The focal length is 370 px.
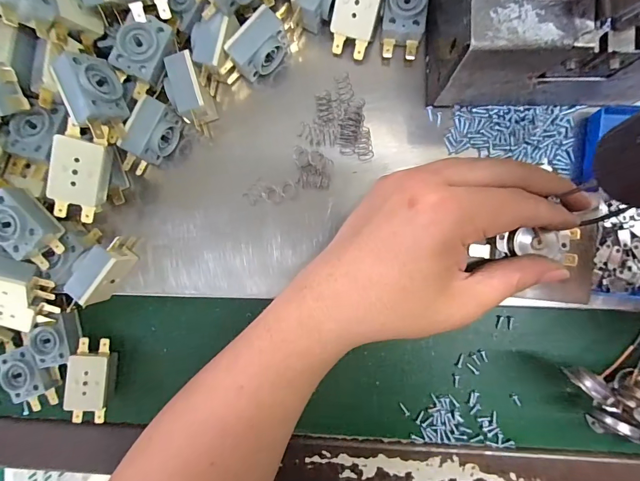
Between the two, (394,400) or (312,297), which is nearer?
(312,297)

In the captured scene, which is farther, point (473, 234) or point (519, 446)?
point (519, 446)

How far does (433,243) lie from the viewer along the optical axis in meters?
0.166

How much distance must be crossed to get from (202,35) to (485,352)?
0.280 m

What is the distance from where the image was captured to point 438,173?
7.15 inches

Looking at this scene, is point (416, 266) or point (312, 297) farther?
point (312, 297)

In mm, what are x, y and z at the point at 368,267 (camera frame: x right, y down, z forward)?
(24, 13, 184)

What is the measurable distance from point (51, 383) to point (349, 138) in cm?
27.9

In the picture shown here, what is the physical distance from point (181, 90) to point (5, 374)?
0.235 m

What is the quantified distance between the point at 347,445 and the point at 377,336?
4.97 inches

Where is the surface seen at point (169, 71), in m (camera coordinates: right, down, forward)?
(-0.092, -0.103, 0.229)

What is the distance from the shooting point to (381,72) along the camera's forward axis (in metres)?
0.252

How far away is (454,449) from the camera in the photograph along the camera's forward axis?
26.3cm

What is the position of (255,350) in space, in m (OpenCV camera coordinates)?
(-0.037, 0.062, 0.211)

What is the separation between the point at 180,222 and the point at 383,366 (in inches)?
6.85

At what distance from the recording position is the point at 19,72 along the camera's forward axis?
0.704 feet

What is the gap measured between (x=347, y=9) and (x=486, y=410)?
0.921ft

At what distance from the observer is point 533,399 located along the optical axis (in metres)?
0.260

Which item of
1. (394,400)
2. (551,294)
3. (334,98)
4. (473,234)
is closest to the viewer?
(473,234)

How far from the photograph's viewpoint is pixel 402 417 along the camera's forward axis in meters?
0.267

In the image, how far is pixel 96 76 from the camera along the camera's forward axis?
0.213 m

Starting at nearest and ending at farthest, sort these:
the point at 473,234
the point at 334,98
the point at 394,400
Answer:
the point at 473,234
the point at 334,98
the point at 394,400

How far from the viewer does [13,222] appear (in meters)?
0.213
